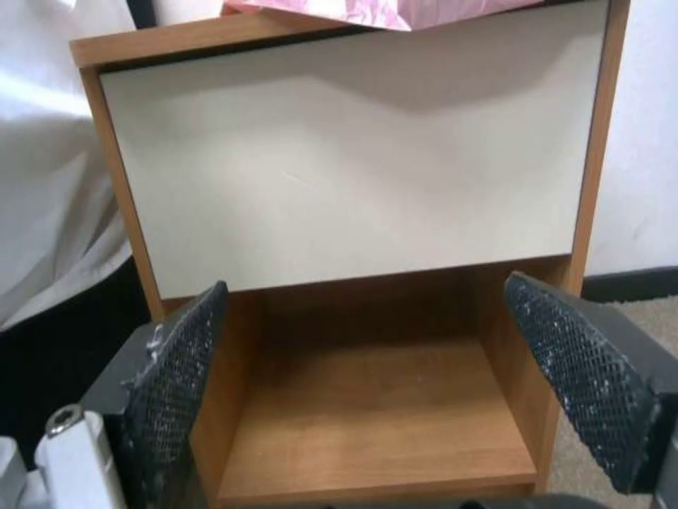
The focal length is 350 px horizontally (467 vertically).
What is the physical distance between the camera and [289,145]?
0.268m

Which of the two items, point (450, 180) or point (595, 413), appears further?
point (450, 180)

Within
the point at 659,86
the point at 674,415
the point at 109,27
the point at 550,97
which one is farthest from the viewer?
the point at 659,86

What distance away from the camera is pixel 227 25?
0.758 ft

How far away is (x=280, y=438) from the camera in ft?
1.495

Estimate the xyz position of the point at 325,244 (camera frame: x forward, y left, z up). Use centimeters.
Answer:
(29.5, 1.1, 0.9)

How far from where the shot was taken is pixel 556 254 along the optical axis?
11.55 inches

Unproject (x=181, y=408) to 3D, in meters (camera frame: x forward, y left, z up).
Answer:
(0.089, 0.041, -0.030)

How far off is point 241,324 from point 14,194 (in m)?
0.307

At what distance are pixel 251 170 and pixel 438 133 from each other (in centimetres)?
14.9

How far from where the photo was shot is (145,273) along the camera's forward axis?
0.309 meters

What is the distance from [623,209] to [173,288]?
2.500ft

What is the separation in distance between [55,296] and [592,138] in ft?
1.447

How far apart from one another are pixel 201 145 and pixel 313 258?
0.372ft

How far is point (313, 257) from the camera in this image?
0.299 meters

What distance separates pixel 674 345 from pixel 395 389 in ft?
1.603

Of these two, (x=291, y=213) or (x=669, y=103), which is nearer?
(x=291, y=213)

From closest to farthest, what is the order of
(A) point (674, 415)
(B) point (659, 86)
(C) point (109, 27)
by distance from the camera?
(A) point (674, 415), (C) point (109, 27), (B) point (659, 86)

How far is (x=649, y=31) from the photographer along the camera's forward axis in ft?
1.727

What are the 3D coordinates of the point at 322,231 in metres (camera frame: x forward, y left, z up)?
(0.291, 0.014, 0.017)

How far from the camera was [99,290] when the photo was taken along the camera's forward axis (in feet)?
1.216

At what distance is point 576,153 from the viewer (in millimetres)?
265

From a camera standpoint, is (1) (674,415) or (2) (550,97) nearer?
(1) (674,415)
